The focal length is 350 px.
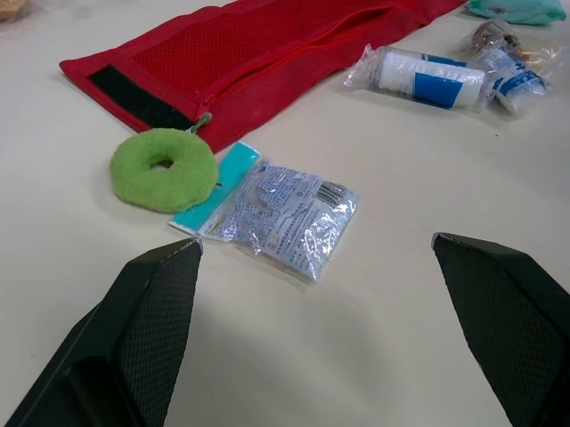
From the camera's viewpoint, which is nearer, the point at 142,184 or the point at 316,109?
the point at 142,184

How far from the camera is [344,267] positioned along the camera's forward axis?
0.190 meters

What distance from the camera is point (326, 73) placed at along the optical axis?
0.974ft

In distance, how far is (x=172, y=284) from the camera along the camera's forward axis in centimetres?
8.0

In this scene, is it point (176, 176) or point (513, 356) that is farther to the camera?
point (176, 176)

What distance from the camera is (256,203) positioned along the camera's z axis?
19.2cm

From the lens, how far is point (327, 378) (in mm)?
148

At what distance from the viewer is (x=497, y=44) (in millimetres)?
294

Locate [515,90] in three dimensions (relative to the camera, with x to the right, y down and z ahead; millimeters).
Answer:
(173, -93, 262)

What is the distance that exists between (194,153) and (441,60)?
202 millimetres

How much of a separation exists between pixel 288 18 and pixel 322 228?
0.830 feet

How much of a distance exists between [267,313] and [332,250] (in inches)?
1.93

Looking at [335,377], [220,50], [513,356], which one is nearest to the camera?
[513,356]

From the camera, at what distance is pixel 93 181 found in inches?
8.71

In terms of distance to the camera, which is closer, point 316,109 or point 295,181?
point 295,181

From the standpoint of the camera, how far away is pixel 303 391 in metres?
0.144

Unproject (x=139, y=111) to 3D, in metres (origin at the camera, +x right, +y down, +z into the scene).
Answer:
(-0.105, -0.073, 0.251)

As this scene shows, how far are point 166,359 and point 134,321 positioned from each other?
1.7cm

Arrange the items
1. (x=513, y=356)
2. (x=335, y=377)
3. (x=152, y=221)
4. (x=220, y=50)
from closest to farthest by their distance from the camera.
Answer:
(x=513, y=356)
(x=335, y=377)
(x=152, y=221)
(x=220, y=50)

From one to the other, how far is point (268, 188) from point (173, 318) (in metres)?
0.124

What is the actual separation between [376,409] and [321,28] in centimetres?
31.3

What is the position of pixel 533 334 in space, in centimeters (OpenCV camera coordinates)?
(4.4, 2.2, 6.2)

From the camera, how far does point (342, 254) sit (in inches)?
7.71
